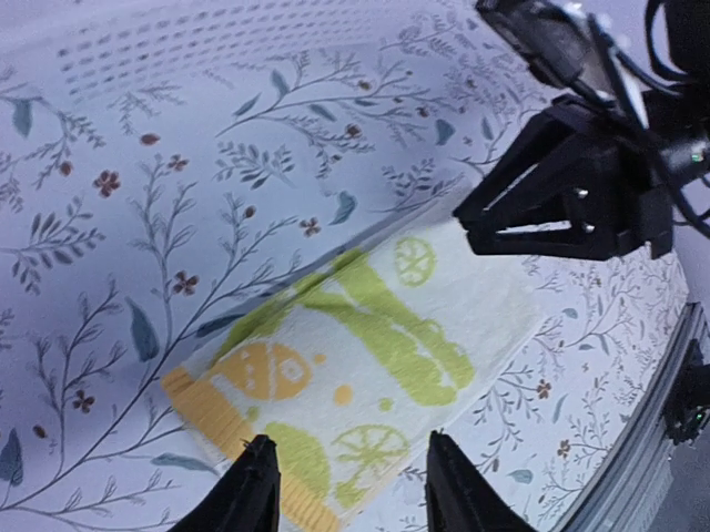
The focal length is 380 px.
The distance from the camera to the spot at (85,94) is 0.18 m.
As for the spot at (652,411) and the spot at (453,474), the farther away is the spot at (652,411).
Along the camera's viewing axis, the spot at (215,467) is 0.17 m out.
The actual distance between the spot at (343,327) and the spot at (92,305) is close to 0.14 m.
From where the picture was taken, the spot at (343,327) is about 0.21 m away.
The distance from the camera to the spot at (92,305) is 0.17 m.
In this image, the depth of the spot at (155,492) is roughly 0.15 m.
